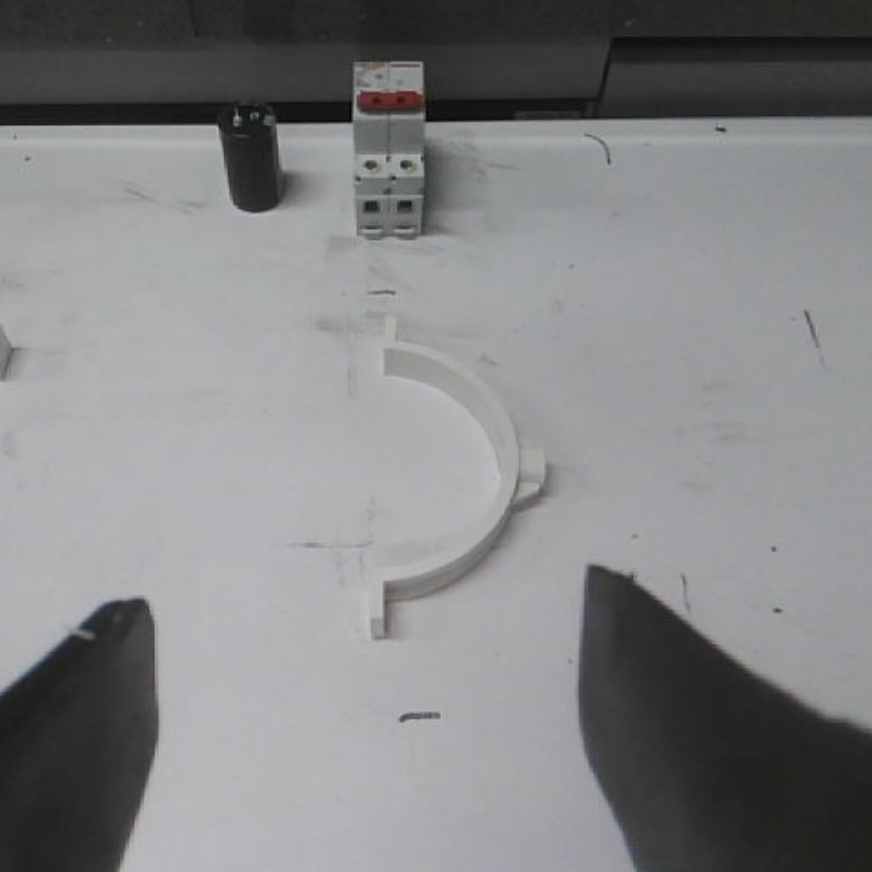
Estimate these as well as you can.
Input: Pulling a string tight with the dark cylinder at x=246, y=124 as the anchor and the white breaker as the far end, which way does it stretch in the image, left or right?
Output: Right
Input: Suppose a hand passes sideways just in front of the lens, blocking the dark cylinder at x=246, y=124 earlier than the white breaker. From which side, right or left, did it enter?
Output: Left
